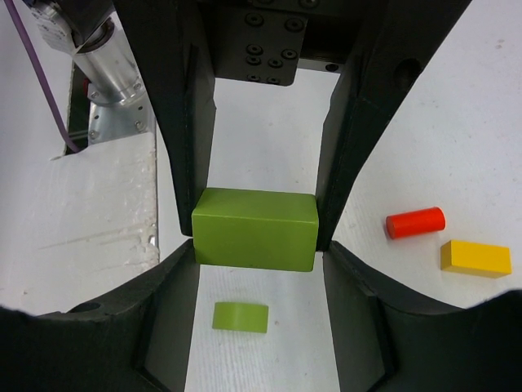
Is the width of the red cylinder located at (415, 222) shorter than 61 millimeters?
Yes
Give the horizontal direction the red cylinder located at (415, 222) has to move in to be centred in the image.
Left
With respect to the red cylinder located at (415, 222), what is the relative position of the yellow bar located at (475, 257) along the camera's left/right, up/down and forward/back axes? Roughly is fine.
Right by 46 millimeters; down by 31 millimeters; back by 21 millimeters
